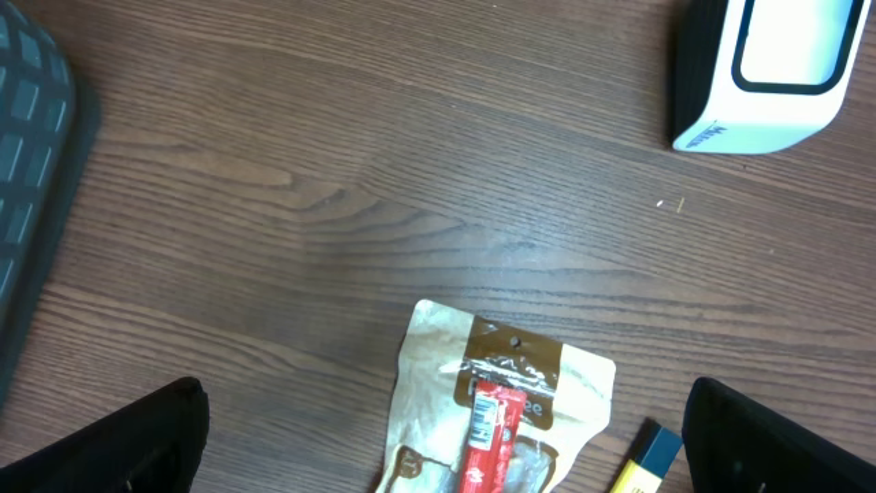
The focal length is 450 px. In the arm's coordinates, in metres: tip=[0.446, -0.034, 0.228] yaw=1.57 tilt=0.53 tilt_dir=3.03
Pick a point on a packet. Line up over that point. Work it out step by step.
Packet: at (463, 349)
Where the gripper would land: (416, 316)
Error right in the image ≈ 0.034 m
Error up in the image ≈ -0.024 m
Image right, in the arm's axes = (cos(yaw), sin(yaw)) = (cos(1.57), sin(1.57)) = (0.001, 1.000)
Image up, in the arm's axes = (-sin(yaw), cos(yaw)) = (-1.000, 0.001)
Move = error right × image right + error up × image up = 0.034 × (0.001, 1.000) + (-0.024) × (-1.000, 0.001) = (0.024, 0.034) m
New position = tip + move = (0.446, -0.034) + (0.024, 0.034) = (0.470, 0.000) m
Length of the move = √(0.024² + 0.034²) = 0.042 m
Lined up to begin with (within 0.02 m)? 0.042 ≥ 0.02, so no
